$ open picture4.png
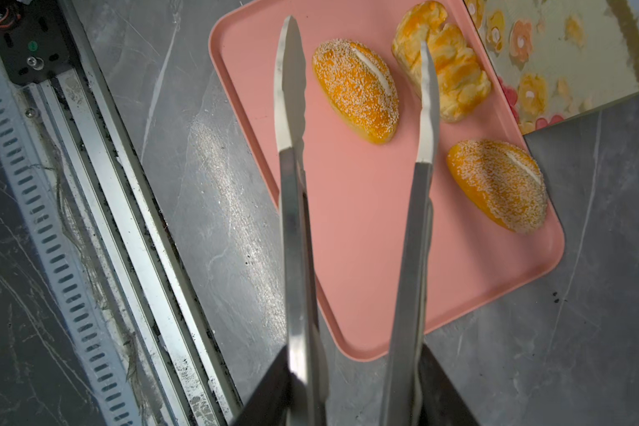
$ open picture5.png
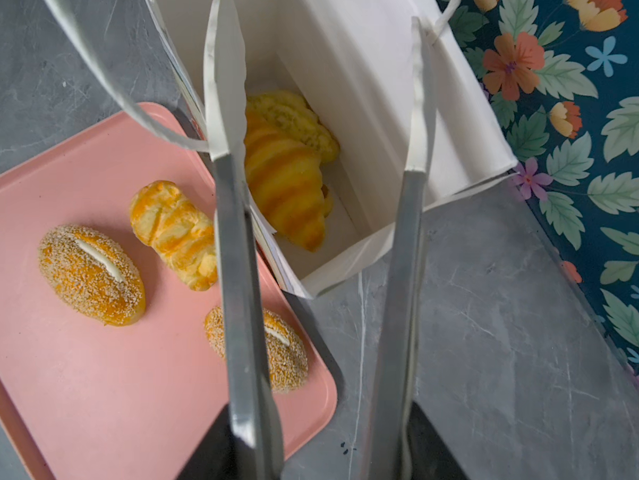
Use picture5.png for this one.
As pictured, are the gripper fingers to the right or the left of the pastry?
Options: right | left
right
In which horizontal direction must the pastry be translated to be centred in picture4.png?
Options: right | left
left
